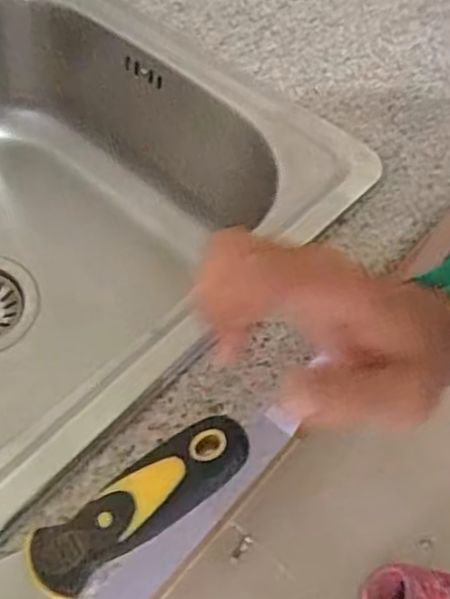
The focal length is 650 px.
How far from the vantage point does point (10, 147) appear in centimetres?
63.5

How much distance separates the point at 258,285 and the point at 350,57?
1.216 ft

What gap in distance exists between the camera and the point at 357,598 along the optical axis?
1.169m

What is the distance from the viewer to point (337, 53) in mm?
563

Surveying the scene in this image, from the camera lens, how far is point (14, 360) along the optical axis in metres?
0.531

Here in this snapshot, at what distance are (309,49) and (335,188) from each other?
17.0 cm

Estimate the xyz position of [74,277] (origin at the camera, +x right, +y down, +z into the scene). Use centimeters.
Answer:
(-13.8, -2.1, 58.3)

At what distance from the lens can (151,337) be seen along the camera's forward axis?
14.58 inches

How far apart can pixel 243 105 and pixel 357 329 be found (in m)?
0.278

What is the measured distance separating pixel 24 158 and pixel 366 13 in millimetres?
358

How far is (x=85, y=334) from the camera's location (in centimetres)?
55.2

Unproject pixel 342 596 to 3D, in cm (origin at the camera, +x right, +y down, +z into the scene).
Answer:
(19.6, 50.9, 118.3)

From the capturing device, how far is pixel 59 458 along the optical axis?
1.056ft

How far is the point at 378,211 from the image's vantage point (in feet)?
1.512

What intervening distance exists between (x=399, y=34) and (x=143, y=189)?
0.887ft

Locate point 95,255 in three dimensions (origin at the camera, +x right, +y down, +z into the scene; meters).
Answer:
(-0.122, -0.043, 0.596)

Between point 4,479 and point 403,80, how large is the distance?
1.461 ft

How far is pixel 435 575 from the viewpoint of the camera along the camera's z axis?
3.803 ft
